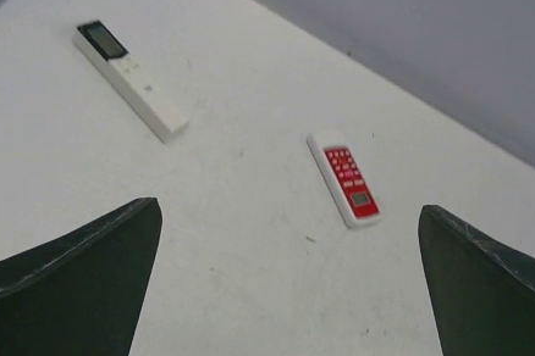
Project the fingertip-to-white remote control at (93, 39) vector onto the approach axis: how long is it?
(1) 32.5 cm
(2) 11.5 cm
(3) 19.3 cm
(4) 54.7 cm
(1)
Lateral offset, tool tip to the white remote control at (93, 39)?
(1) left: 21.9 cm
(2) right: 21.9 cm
(1)
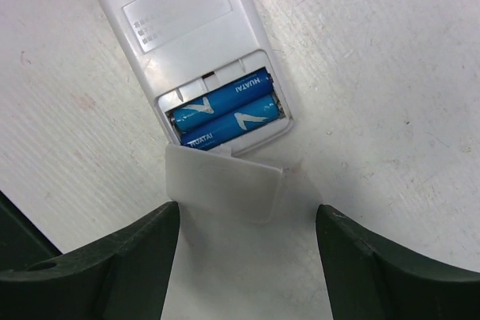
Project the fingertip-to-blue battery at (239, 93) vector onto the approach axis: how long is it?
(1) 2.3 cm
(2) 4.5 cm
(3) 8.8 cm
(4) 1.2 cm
(1)
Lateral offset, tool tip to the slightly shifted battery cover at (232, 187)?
left: 0.6 cm
